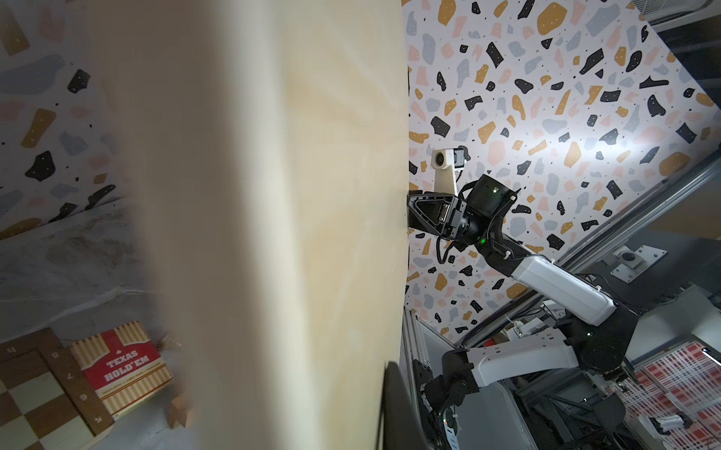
Input: The surface at x=475, y=73 closer than the red card box at pixel x=121, y=368? Write 1 for yes and 0 for no.
Output: 0
Input: quick check: the surface at x=500, y=417 or the surface at x=112, y=220 closer to cam?
Output: The surface at x=112, y=220, I think.
Input: Depth reading at the surface at x=621, y=64, in cm? Round it.
Output: Somewhere near 61 cm.
Input: Looking at this photo, what's the depth of the surface at x=596, y=142, in cm? Round it.
Output: I'd estimate 67 cm.
Input: Give the depth of the surface at x=485, y=312 relative to the camera. [cm] Round it.
Output: 89 cm.
Input: How far back from the lens is the surface at x=465, y=296, in cm? Round it.
Output: That's 87 cm.
Input: What's the distance between the red card box at pixel x=121, y=368 and the surface at x=596, y=142, in cm? Round it.
Output: About 105 cm, straight-line.
